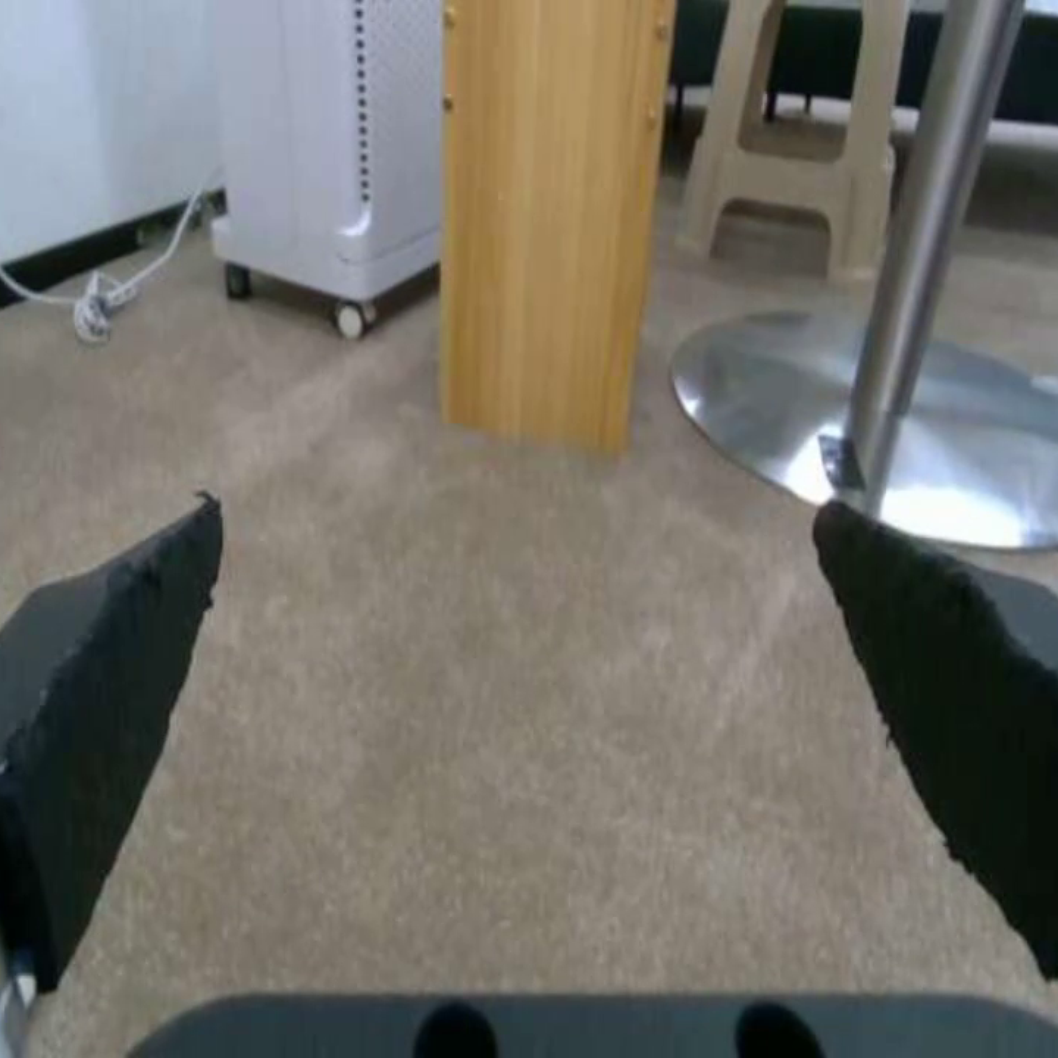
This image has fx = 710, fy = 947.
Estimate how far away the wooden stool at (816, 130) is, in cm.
124.1
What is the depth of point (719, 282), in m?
1.305
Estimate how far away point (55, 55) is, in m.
1.173
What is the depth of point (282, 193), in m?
1.068
